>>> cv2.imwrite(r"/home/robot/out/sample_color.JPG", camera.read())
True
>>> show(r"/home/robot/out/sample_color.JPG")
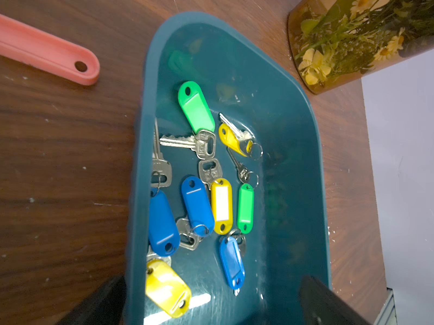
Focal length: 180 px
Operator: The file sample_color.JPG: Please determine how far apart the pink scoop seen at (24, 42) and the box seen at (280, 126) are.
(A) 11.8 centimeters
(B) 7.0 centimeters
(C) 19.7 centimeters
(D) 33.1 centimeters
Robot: C
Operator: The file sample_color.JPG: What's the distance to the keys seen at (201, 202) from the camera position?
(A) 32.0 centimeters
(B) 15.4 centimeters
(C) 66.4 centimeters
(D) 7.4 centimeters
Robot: B
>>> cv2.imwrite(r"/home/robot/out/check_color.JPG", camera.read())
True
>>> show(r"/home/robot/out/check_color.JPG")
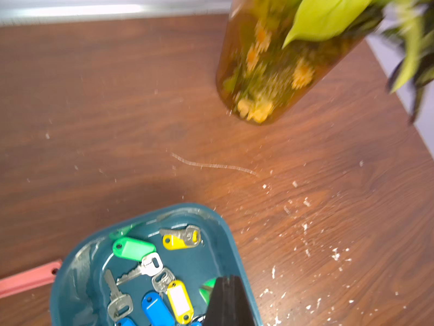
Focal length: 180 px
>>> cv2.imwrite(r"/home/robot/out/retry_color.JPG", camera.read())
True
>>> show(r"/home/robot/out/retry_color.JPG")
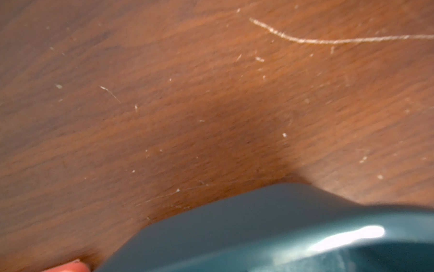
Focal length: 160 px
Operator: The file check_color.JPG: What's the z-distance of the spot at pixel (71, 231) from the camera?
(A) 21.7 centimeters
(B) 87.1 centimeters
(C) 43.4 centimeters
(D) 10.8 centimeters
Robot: A
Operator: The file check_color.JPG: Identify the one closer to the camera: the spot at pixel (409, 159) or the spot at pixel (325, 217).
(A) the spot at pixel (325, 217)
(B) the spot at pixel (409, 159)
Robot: A
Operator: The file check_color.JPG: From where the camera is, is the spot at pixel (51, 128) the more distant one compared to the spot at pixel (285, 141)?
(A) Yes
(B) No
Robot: B
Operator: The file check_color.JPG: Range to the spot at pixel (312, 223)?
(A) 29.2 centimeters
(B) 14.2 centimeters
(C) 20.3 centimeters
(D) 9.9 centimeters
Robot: A
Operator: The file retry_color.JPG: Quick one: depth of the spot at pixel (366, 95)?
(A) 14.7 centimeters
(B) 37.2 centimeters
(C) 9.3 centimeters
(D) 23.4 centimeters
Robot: C
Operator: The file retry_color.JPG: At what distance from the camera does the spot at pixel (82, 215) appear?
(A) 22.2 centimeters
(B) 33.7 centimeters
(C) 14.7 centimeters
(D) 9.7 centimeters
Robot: D
